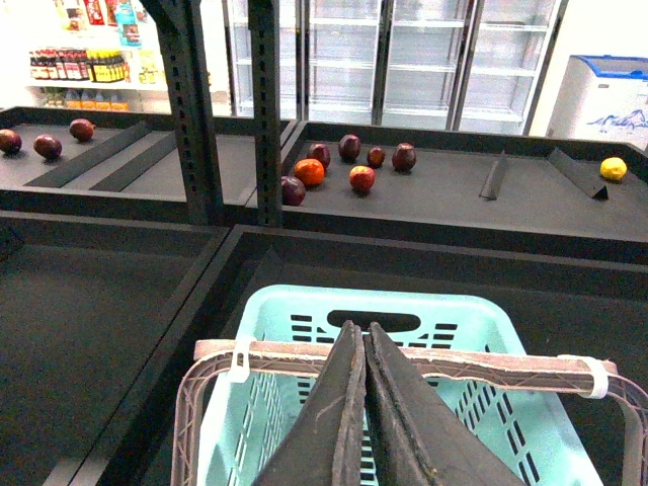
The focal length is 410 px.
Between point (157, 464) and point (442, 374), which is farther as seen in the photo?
point (157, 464)

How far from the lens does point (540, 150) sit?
1.461 m

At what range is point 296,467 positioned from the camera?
5.7 centimetres

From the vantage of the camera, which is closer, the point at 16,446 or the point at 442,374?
the point at 442,374

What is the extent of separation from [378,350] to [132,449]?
480 millimetres

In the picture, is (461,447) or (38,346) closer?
(461,447)

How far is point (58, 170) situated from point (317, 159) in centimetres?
77.2

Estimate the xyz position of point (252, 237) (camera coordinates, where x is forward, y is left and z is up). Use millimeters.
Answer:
(824, 145, 21)

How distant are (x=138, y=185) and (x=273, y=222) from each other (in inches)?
23.51

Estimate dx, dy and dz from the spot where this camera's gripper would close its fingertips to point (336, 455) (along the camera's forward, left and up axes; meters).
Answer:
(-0.042, 0.007, -0.009)

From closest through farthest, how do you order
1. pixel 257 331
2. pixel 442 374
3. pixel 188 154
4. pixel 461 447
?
pixel 461 447
pixel 442 374
pixel 257 331
pixel 188 154

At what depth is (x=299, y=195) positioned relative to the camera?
105.2 cm

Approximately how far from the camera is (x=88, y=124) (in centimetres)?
148.5

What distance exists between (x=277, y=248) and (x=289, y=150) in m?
0.550

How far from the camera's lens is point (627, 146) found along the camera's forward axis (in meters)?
1.394

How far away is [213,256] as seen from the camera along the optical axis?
76.0 centimetres

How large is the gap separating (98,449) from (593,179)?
1379mm

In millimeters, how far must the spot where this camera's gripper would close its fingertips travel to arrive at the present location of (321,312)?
368

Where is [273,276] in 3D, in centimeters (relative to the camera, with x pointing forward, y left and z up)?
(79.1, 9.8, -5.8)

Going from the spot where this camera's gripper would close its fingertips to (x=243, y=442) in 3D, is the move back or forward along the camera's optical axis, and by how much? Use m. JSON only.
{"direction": "forward", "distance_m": 0.255}

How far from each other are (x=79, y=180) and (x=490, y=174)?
4.200 ft

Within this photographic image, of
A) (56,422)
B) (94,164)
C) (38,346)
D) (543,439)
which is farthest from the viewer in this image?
(94,164)

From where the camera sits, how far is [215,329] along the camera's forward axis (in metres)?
0.665

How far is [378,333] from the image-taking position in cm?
9.0

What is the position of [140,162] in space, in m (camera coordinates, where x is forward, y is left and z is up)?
(1.287, 0.589, 0.272)

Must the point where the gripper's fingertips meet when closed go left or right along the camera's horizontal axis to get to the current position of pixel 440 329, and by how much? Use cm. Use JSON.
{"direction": "right", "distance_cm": 12.7}

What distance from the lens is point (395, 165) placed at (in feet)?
4.372
